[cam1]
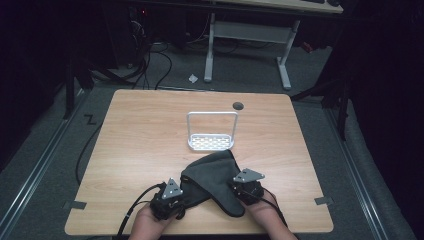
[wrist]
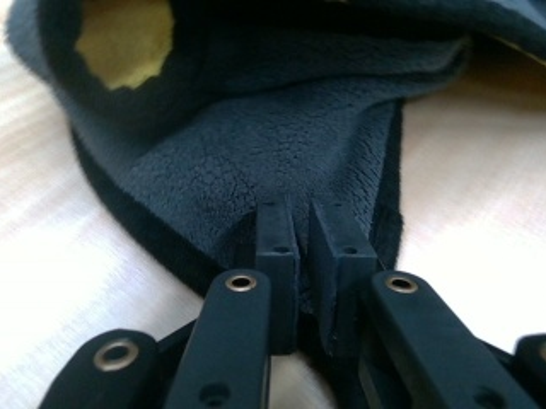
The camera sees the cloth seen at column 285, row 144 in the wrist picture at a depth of 15.6 cm.
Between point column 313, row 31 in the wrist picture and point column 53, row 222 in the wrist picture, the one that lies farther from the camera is point column 313, row 31 in the wrist picture.
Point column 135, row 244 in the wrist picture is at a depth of 11.7 cm.
